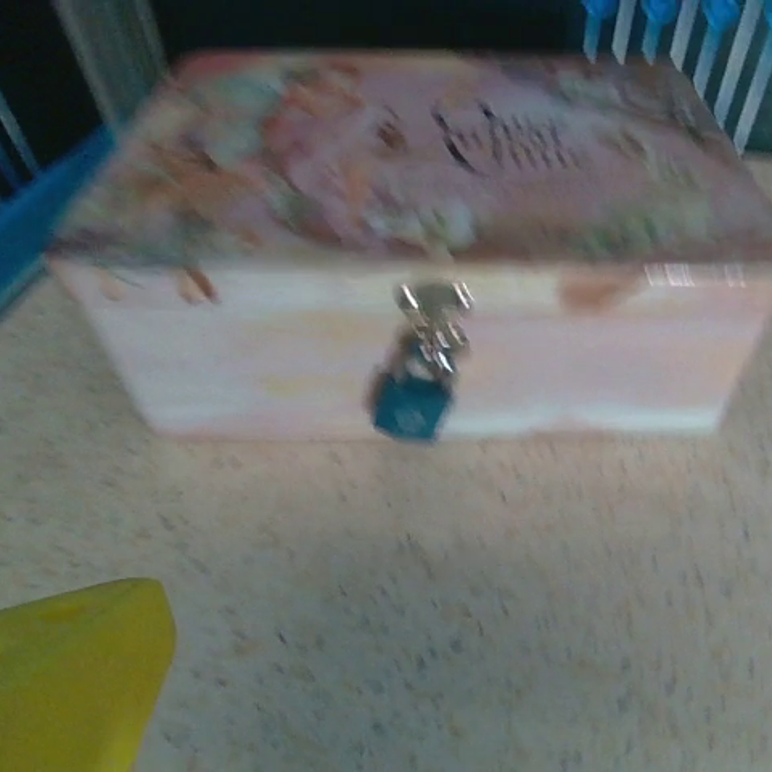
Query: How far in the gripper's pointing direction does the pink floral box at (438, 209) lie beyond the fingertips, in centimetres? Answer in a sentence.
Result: In the pointing direction, the distance still to close between the jaws and the pink floral box at (438, 209) is 15.1 centimetres.
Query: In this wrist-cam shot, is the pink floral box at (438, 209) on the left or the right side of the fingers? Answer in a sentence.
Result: To grasp the pink floral box at (438, 209), the jaws have to slide left.
